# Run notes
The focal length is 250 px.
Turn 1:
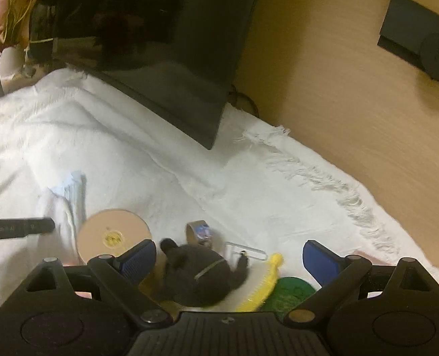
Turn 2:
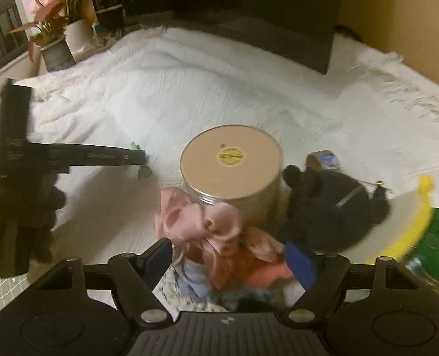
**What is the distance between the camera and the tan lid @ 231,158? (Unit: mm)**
177mm

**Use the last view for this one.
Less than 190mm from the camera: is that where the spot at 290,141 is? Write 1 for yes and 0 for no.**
0

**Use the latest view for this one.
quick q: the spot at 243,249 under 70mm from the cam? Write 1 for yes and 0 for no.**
0

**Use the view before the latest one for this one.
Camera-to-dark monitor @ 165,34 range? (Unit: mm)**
314mm

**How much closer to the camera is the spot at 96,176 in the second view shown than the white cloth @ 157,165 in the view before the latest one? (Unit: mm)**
71mm

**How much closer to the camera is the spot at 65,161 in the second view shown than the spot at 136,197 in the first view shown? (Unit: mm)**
124mm

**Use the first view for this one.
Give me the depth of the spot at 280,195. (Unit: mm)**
361mm

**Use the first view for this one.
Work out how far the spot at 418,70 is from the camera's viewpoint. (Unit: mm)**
218mm

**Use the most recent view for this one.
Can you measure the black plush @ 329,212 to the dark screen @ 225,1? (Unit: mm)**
368mm

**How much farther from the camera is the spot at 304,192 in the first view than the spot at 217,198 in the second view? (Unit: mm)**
192mm

